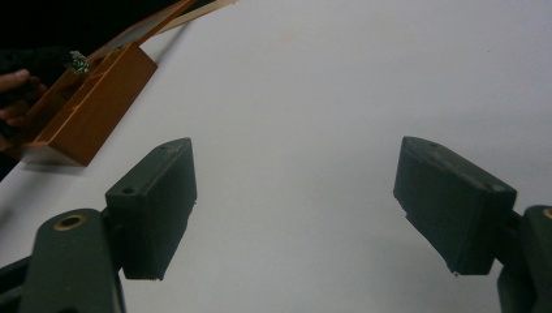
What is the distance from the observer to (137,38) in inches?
17.62

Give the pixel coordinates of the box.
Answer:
(91, 111)

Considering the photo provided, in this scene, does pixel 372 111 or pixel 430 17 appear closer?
pixel 372 111

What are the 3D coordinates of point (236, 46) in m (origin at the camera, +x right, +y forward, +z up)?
(-0.049, 0.354, 0.137)

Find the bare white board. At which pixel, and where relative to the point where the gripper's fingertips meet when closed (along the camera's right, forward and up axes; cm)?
(313, 98), offset (2.1, 11.3, 5.2)

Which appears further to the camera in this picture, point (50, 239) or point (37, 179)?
point (37, 179)

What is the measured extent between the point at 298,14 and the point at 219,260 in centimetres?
27.3

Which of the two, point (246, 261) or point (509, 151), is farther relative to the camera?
point (246, 261)

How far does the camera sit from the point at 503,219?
0.068 metres

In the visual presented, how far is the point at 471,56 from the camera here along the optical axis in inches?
6.84

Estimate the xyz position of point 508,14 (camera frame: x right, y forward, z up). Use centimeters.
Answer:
(14.7, 17.8, 8.9)

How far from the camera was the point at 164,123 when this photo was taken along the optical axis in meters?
0.332

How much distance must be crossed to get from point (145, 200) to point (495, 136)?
160 mm

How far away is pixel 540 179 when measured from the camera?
0.121 m

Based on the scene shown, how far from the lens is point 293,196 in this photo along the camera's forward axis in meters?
0.180

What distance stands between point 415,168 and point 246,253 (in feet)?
0.385

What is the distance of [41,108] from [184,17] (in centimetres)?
30.2

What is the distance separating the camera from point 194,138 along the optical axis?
0.278 m

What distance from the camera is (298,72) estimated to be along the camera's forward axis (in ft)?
0.838
